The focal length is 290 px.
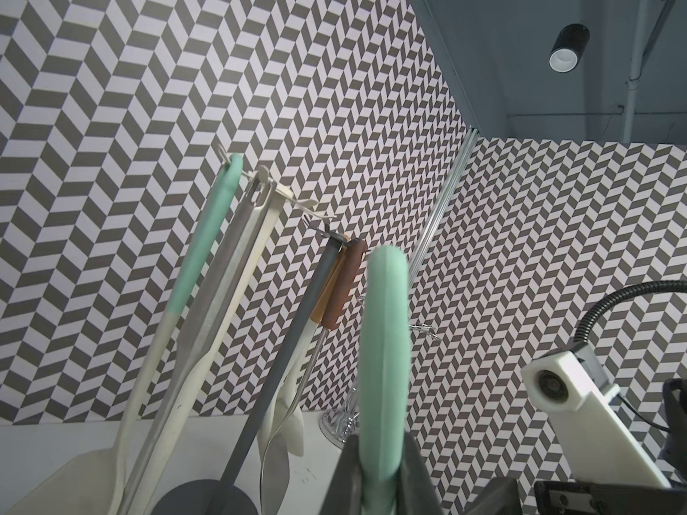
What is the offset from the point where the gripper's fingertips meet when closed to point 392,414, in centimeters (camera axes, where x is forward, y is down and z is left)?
(-2.6, -2.2, -0.4)

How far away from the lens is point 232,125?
0.498 meters

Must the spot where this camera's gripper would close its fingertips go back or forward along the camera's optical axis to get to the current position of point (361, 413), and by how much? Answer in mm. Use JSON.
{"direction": "back", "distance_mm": 24}

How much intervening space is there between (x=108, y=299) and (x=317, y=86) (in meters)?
0.486

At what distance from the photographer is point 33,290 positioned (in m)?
0.400

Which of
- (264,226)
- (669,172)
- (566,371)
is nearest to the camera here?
(566,371)

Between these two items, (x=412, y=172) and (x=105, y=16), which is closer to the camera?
(x=105, y=16)

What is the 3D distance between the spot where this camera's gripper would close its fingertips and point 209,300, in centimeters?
15.7

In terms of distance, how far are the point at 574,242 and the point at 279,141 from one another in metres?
0.701

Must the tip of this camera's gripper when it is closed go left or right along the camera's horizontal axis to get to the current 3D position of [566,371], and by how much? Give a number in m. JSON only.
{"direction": "right", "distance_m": 0.139}

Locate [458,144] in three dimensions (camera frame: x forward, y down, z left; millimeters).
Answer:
(936, -341, -380)

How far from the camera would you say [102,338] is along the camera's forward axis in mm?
457

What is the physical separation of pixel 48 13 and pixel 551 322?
37.00 inches

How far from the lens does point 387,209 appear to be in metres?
0.800

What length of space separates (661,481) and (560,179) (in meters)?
0.765

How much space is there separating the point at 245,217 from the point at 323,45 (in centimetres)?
49.6

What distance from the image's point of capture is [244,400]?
0.646 meters

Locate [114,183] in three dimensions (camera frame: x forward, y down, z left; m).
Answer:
(0.423, -0.091, 0.306)

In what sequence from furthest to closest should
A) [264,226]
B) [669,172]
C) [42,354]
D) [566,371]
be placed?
[669,172], [42,354], [264,226], [566,371]

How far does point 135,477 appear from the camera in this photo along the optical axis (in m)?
0.214

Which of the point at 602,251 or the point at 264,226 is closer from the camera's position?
the point at 264,226

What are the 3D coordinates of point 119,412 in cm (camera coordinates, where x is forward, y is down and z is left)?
(49.5, 24.3, 37.0)

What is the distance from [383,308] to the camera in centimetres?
6.4

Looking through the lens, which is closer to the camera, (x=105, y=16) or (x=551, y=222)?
(x=105, y=16)

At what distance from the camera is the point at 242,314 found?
595 mm

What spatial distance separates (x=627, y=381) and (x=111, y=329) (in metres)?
0.930

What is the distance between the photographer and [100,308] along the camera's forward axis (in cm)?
44.8
